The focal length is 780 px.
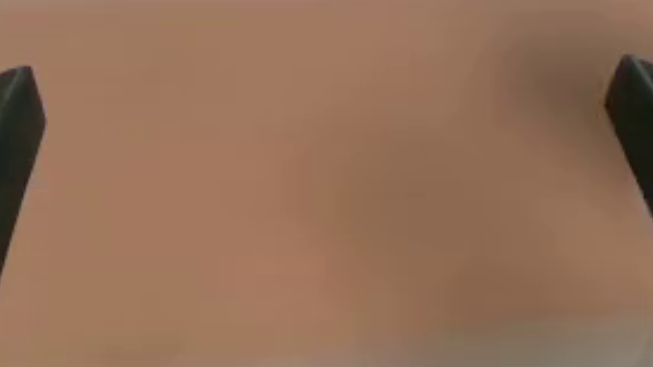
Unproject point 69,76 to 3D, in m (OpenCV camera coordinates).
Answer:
(-0.191, -0.079, 0.552)

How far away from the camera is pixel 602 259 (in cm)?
47.0

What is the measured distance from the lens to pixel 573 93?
598 millimetres

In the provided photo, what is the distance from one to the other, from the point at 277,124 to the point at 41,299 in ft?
0.671

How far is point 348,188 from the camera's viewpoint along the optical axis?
0.492 meters

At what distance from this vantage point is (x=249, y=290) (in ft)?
1.392

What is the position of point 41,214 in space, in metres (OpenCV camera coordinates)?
(-0.170, 0.018, 0.446)

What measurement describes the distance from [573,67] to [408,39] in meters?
0.134

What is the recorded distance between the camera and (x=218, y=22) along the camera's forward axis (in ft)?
2.057

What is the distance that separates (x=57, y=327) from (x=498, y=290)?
0.785 feet

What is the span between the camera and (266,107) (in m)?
0.547

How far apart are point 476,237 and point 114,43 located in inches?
12.41

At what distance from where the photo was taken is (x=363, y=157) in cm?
51.8

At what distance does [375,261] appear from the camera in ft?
1.473

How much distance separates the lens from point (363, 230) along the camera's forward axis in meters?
0.467

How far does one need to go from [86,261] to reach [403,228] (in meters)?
0.186

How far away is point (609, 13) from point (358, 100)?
28.8cm

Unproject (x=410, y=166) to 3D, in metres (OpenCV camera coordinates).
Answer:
(0.054, -0.012, 0.514)
